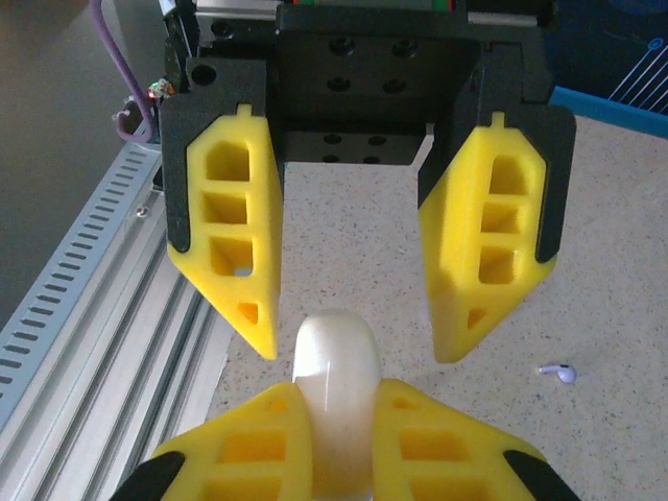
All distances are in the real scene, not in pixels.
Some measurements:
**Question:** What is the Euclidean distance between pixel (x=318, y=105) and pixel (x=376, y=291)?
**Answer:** 11.1 inches.

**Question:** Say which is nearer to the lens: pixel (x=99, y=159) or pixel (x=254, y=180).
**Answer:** Pixel (x=254, y=180).

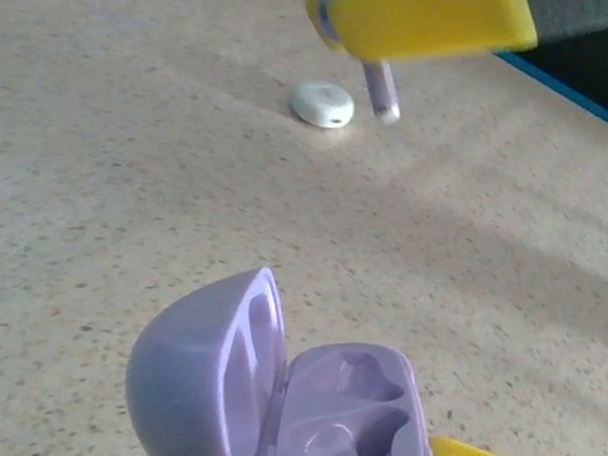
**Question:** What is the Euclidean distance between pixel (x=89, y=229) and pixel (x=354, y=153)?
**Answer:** 8.1 inches.

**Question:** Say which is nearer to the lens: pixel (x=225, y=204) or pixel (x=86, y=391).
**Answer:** Pixel (x=86, y=391).

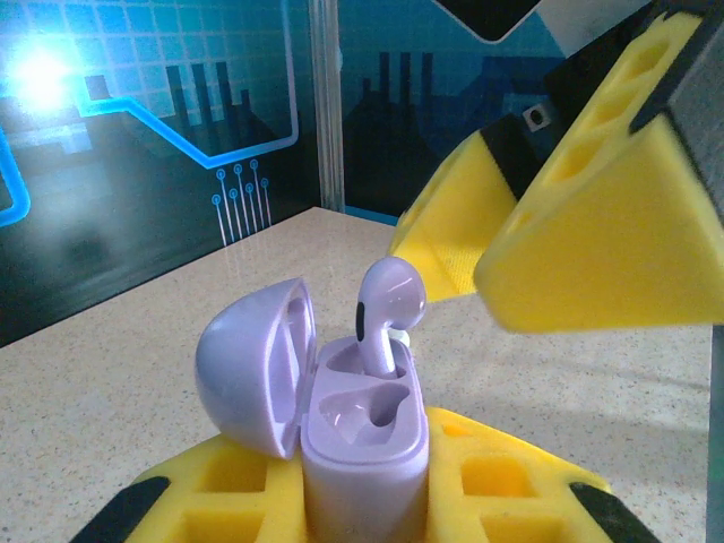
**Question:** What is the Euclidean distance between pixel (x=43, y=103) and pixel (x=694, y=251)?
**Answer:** 25.5 inches.

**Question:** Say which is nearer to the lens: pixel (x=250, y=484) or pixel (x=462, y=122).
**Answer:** Pixel (x=250, y=484).

